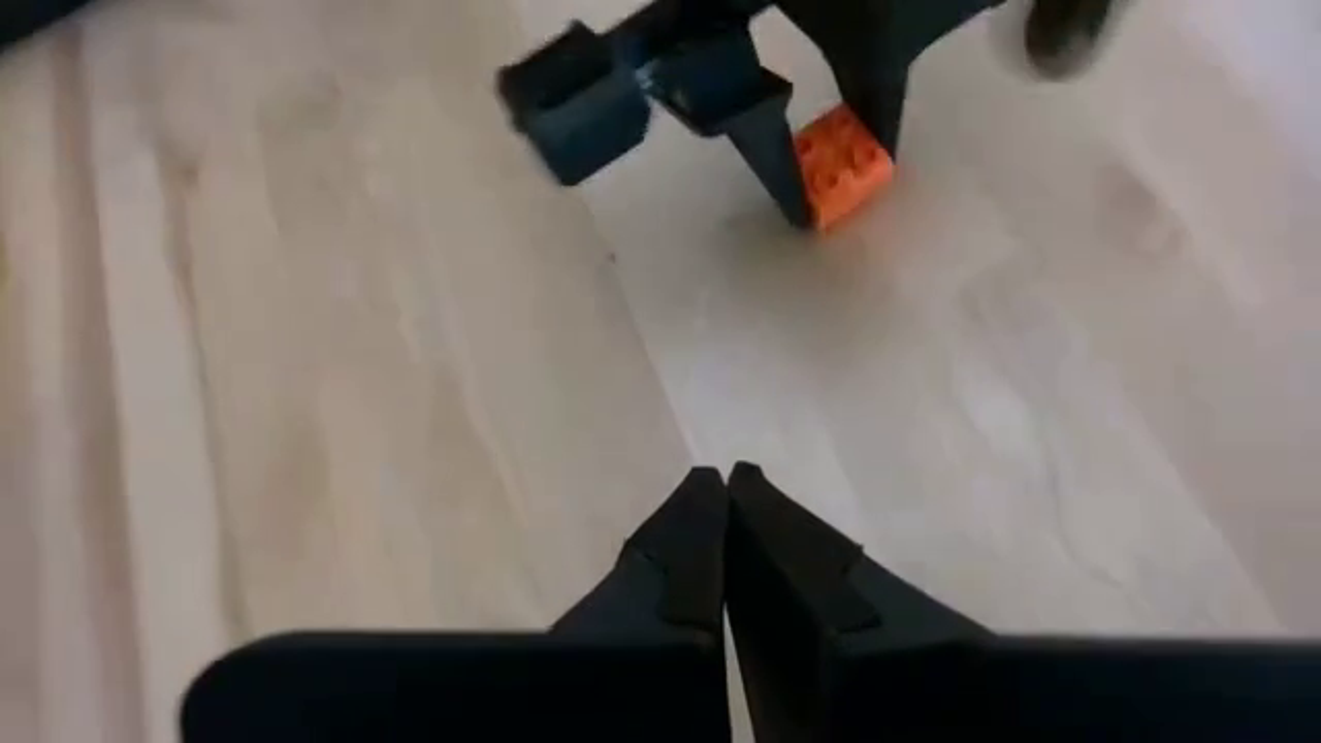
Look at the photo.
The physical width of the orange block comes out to 3 cm.
